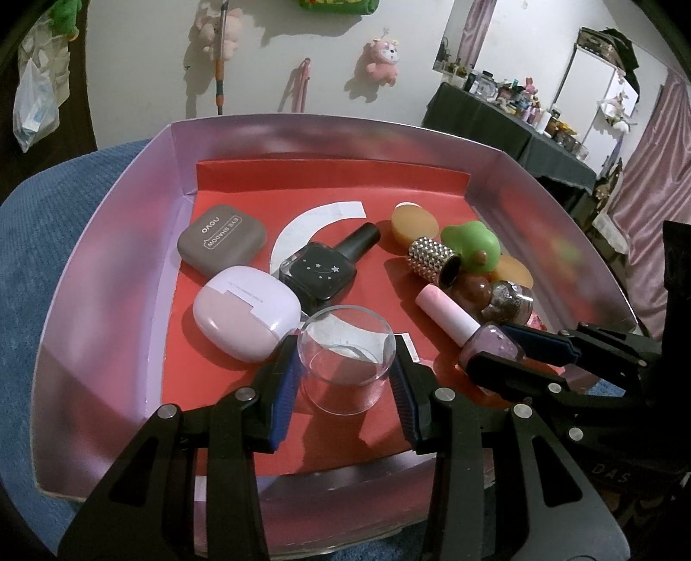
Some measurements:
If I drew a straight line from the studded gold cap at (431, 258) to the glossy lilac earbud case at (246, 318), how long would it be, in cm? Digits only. 11.3
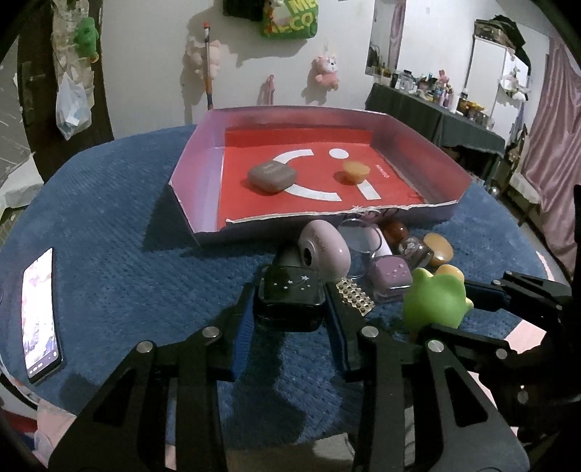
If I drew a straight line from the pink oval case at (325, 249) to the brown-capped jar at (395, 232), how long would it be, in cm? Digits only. 8.9
